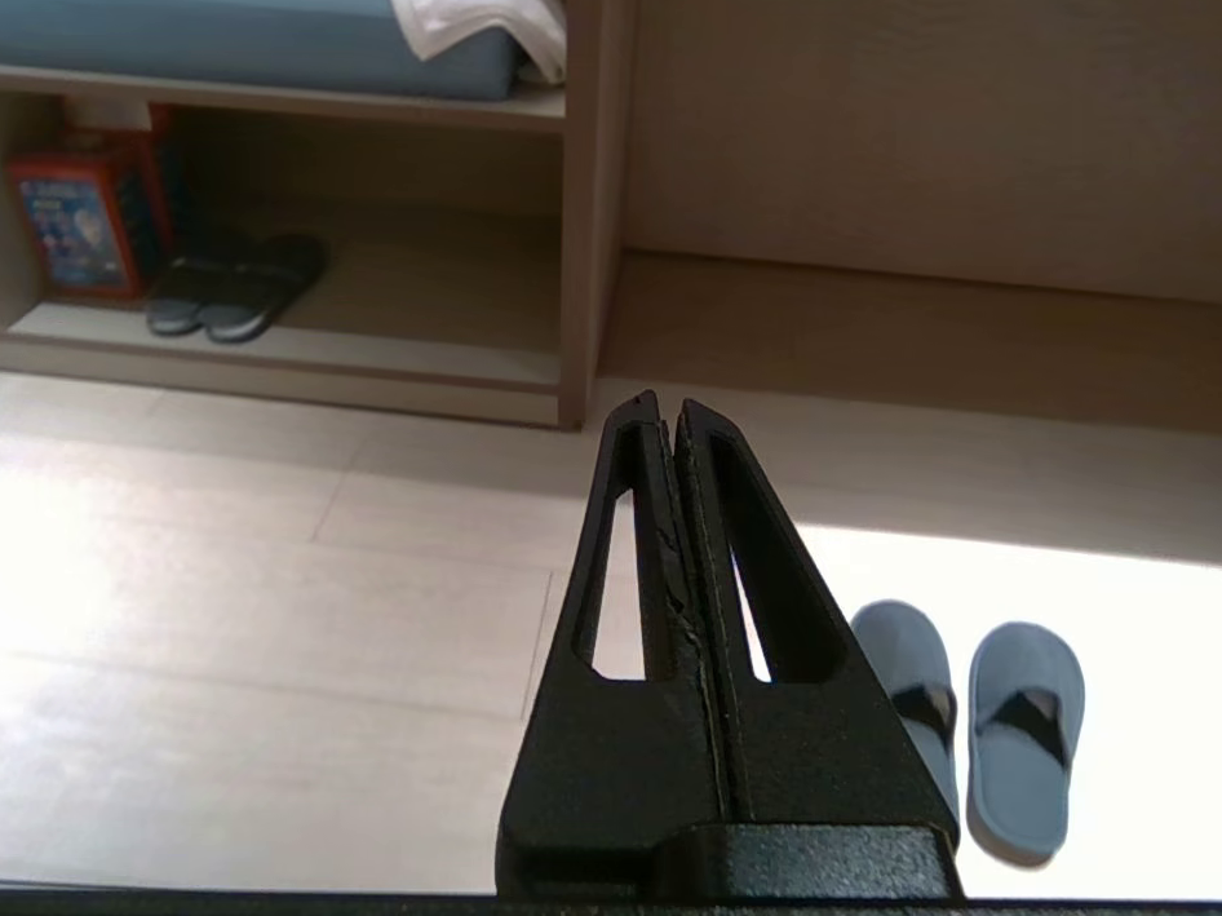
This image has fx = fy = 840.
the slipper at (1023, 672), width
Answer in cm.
approx. 10 centimeters

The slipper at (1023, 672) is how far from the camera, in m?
approx. 0.83 meters

